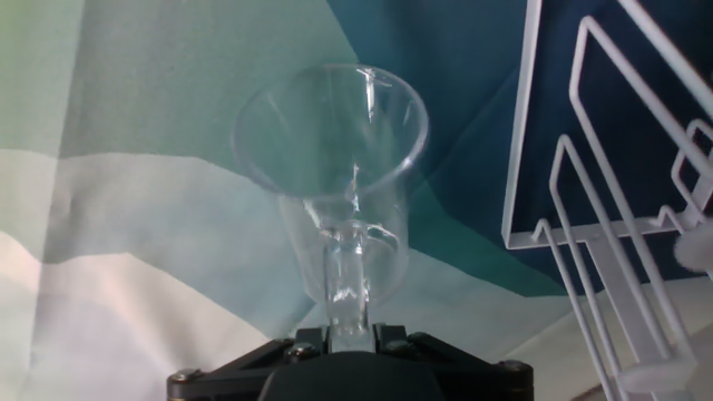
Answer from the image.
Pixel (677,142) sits 17 cm from the camera.
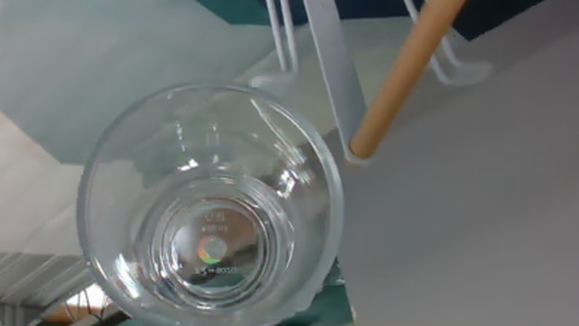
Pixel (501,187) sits 78 cm from the camera.
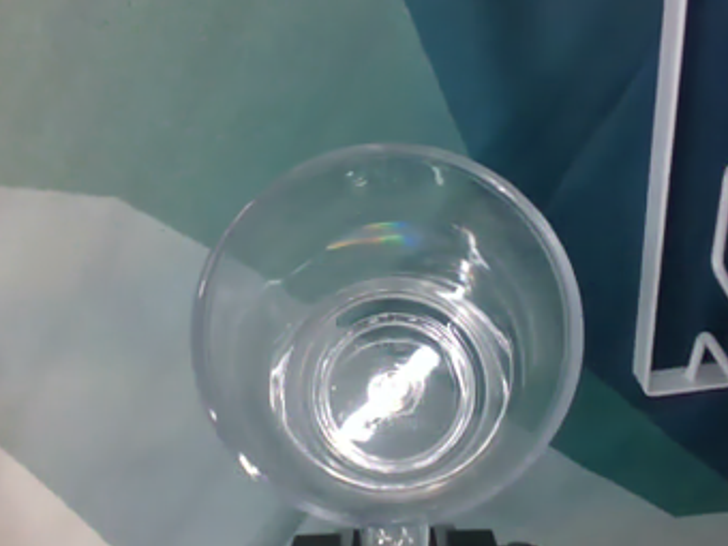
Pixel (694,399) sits 42 cm from the camera.
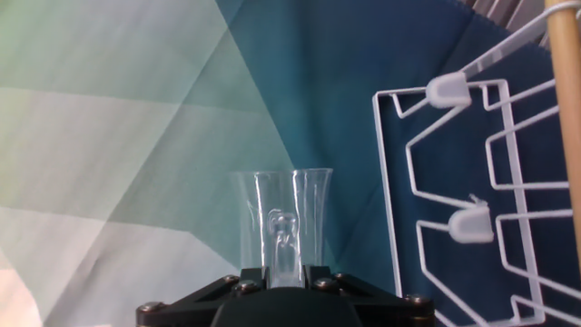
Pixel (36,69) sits 40 cm from the camera.
